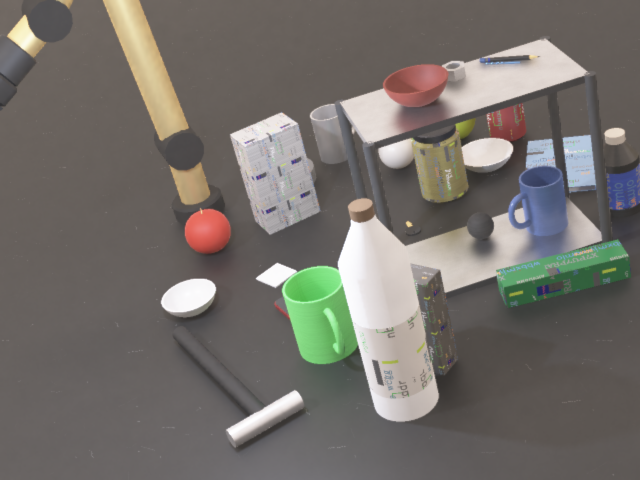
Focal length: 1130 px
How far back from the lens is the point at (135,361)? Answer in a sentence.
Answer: It's 1.74 m away.
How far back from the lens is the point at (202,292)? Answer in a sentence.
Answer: It's 1.85 m away.
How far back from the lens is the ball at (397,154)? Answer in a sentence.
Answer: It's 2.03 m away.
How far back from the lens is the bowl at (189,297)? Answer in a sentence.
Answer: It's 1.85 m away.
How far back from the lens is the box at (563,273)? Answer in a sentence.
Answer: It's 1.62 m away.
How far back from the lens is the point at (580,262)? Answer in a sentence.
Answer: It's 1.63 m away.
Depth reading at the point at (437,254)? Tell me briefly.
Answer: Roughly 1.78 m.
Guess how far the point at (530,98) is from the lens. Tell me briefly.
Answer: 1.57 m or so.
